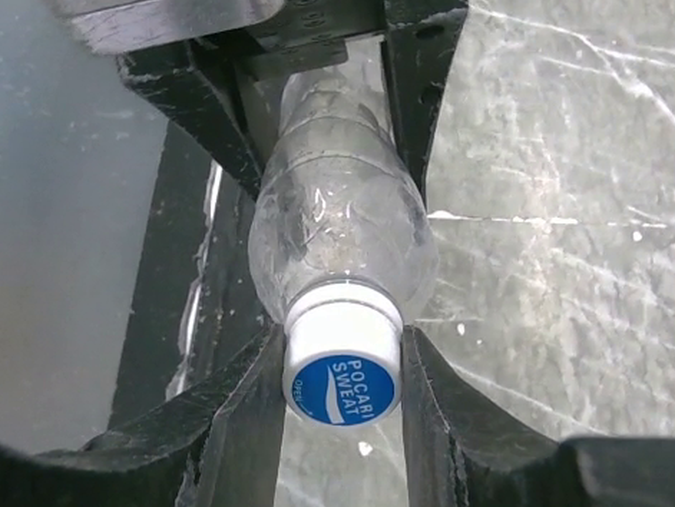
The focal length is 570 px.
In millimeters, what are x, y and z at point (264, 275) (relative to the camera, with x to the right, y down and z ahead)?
(-22, 7, 172)

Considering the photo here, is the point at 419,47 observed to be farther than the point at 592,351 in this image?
No

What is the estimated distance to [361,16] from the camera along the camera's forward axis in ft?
0.54

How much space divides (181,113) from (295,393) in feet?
0.30

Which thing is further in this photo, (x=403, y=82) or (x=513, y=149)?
(x=513, y=149)

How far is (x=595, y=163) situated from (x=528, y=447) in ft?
1.29

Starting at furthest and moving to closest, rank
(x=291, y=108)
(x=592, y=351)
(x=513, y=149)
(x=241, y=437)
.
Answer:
(x=513, y=149) → (x=592, y=351) → (x=291, y=108) → (x=241, y=437)

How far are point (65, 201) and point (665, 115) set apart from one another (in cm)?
48.6

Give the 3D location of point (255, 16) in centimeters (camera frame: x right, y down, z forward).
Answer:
(-1.5, -4.3, 10.3)

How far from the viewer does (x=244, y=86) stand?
0.649 ft

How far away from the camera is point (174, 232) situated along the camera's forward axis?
1.490ft

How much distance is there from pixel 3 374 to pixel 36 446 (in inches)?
2.59

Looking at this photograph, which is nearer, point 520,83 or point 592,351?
point 592,351

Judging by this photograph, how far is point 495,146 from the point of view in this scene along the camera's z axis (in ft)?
1.42

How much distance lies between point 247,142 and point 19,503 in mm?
159

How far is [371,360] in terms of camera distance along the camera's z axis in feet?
0.42

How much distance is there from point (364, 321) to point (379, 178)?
0.05 meters

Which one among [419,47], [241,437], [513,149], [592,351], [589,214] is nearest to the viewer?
[241,437]

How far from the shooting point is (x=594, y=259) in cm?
39.2

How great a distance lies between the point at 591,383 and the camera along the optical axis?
367 mm

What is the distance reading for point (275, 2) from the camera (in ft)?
0.34

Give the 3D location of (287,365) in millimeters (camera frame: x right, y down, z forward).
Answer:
(-12, 27, 134)

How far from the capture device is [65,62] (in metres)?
0.53
